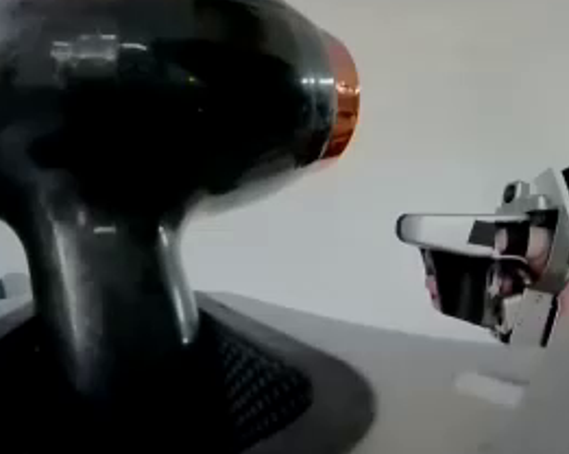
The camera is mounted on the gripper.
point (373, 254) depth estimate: 1.3 meters
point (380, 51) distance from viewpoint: 1.3 meters
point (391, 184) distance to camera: 1.3 meters
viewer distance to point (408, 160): 1.3 meters
